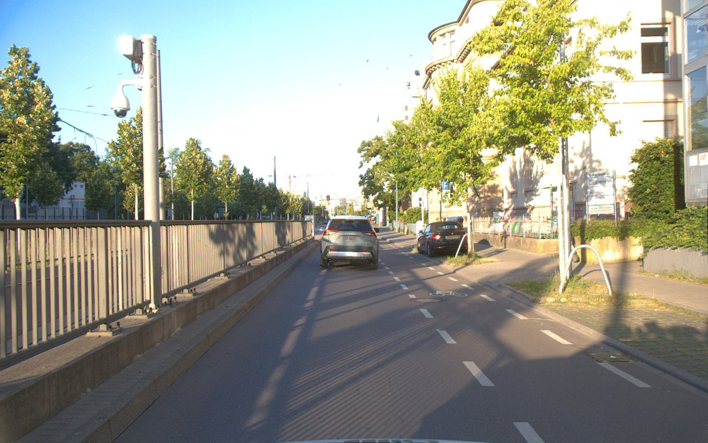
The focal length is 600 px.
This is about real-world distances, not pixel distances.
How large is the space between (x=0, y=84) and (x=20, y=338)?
1578cm

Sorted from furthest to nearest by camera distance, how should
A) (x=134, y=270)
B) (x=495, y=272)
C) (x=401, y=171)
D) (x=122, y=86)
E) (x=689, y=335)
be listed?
(x=401, y=171) → (x=495, y=272) → (x=689, y=335) → (x=122, y=86) → (x=134, y=270)

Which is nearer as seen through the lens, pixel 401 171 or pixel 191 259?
pixel 191 259

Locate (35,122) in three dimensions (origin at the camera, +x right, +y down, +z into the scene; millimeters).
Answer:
(-9380, -2629, 17244)

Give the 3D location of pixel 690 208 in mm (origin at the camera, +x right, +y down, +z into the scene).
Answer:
(7369, -198, 13248)

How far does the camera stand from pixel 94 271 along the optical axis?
17.2 feet

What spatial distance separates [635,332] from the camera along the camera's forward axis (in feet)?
26.1

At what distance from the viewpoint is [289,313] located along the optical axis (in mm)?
9731

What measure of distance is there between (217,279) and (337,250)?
7.53 metres

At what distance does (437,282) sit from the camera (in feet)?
47.6

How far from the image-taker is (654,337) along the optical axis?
7543 millimetres

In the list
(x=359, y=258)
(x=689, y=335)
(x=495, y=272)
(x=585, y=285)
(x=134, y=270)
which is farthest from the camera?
(x=359, y=258)

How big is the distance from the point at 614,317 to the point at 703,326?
51.9 inches

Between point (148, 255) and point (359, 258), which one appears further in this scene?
point (359, 258)

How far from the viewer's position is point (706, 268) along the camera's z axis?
1212cm

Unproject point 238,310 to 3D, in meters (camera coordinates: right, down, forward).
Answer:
(-1.82, 1.32, 8.94)

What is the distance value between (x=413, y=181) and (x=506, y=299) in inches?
763

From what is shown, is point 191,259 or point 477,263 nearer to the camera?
point 191,259

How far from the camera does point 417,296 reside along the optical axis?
11996 millimetres

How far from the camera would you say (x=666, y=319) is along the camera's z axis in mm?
8698

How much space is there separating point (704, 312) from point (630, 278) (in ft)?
13.8

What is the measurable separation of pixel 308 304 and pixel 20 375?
7.00 m

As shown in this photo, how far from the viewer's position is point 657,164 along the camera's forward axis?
17.5 meters
